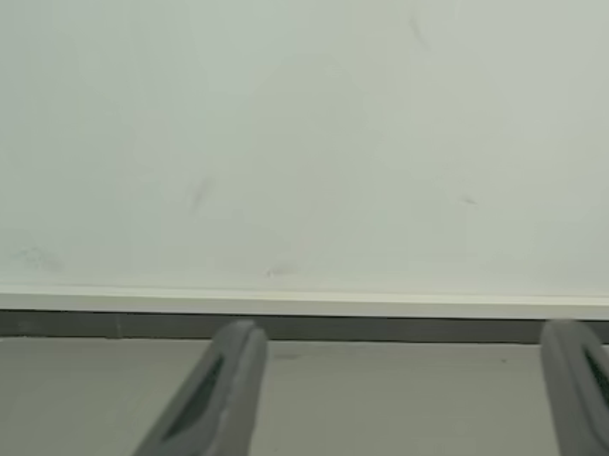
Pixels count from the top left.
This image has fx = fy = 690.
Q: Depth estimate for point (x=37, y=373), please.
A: Approximately 79.2 centimeters.
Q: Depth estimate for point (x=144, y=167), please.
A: Approximately 72.5 centimeters.
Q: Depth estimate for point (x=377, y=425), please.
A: Approximately 72.3 centimeters.
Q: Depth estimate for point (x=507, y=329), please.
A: Approximately 81.5 centimeters.
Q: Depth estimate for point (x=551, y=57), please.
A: Approximately 64.6 centimeters.
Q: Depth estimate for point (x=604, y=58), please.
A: Approximately 64.5 centimeters.
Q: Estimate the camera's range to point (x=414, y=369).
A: Approximately 79.3 centimeters.
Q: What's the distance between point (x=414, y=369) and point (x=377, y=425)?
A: Approximately 9.9 centimeters.
